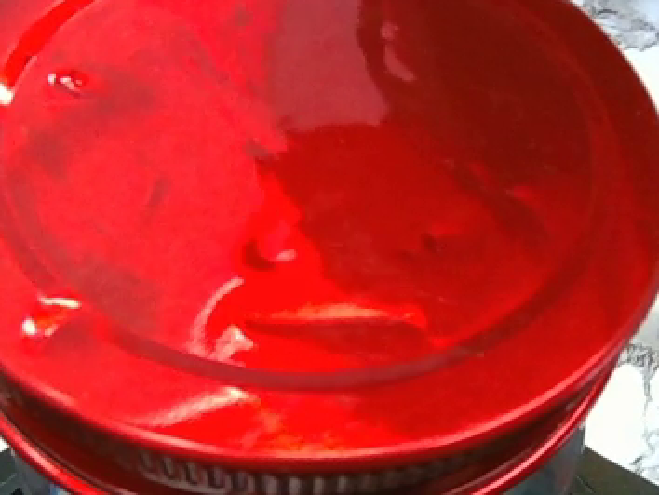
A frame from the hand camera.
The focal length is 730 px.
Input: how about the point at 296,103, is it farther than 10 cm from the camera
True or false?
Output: false
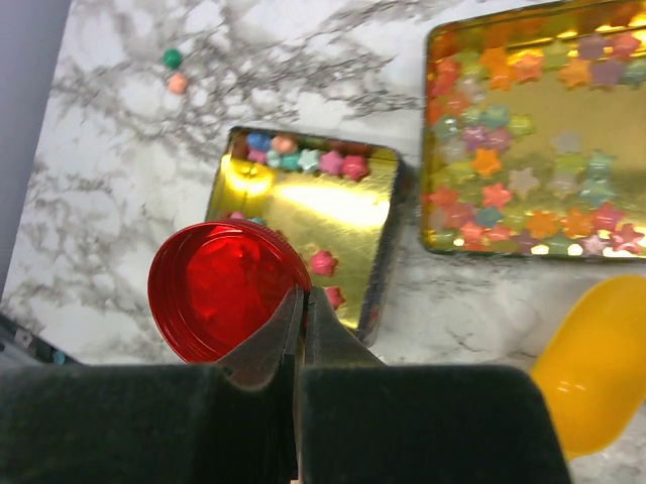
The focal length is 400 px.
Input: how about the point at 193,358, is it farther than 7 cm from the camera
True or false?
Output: true
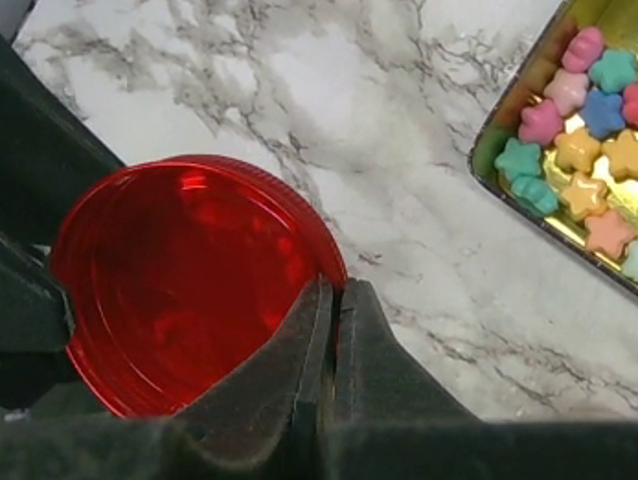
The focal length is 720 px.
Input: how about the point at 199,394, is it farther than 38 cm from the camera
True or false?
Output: false
